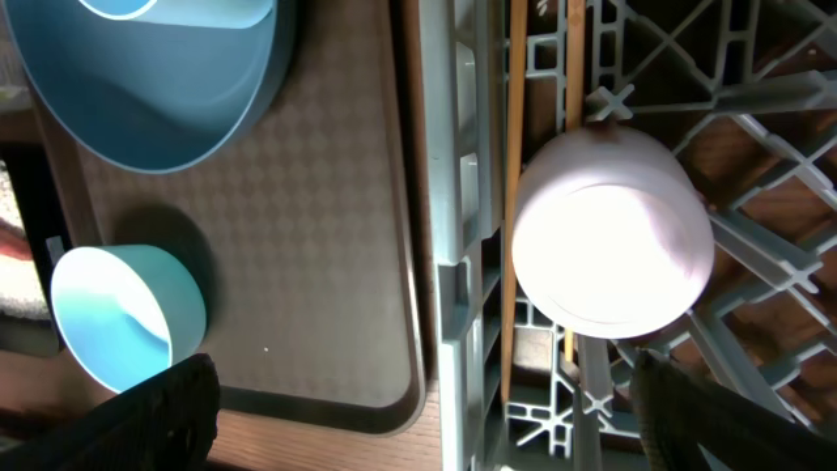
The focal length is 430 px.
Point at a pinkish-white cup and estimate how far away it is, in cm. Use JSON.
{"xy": [612, 242], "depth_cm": 12.3}
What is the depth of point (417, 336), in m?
0.275
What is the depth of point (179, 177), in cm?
31.1
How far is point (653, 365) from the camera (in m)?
0.088
